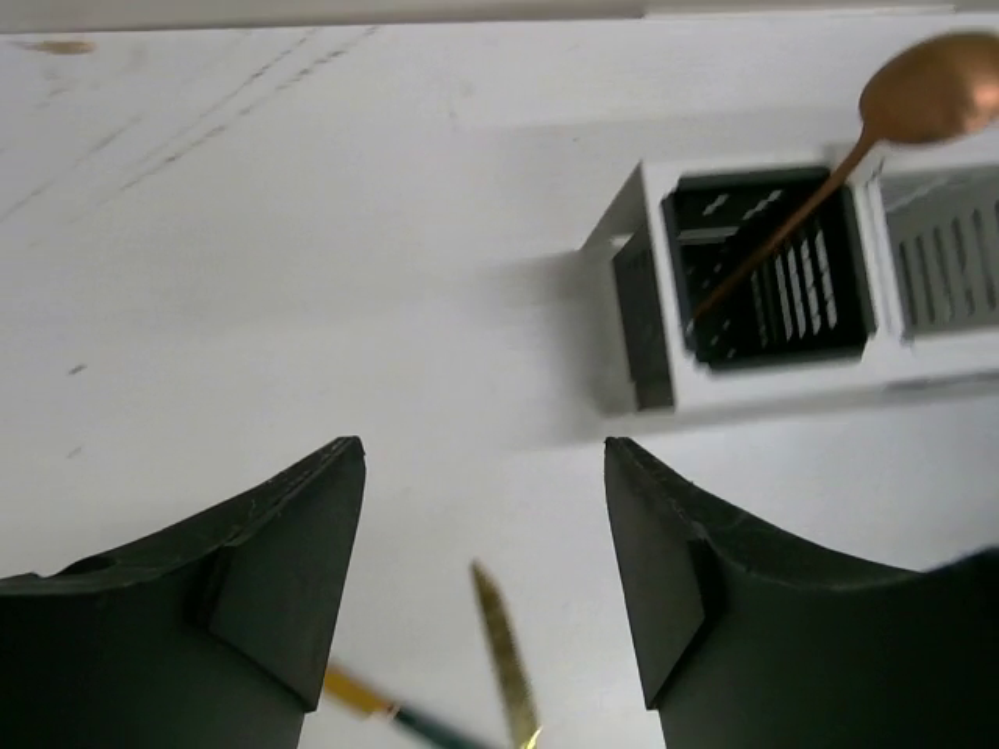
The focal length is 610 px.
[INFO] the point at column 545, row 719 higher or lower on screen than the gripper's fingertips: lower
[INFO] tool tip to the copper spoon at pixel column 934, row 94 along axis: 14.5 cm
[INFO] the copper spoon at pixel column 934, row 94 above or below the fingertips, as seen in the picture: above
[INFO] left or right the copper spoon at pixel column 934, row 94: right
